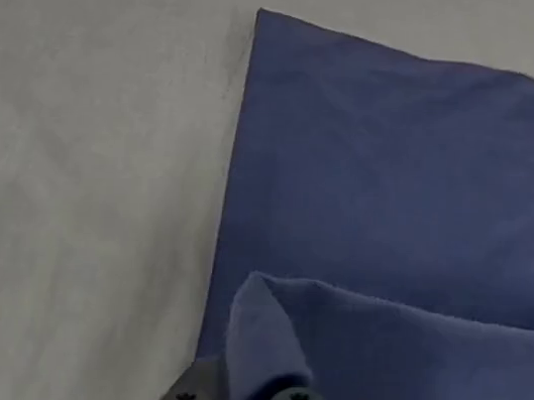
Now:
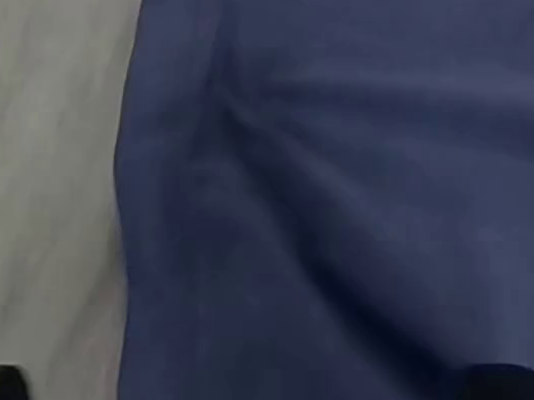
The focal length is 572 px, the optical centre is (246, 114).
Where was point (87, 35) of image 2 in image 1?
[110, 290]
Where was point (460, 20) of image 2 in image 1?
[434, 266]
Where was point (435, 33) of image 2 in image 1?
[411, 282]
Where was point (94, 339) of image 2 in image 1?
out of view
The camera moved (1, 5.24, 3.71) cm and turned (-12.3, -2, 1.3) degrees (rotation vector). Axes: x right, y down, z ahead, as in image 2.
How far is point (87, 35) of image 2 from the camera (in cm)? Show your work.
Same point in image 1: (110, 290)
Lens distortion: too large to triangulate
Depth ≈ 19.9 cm
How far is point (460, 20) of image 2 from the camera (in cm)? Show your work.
Same point in image 1: (434, 266)
Lens distortion: too large to triangulate
Depth ≈ 22.1 cm
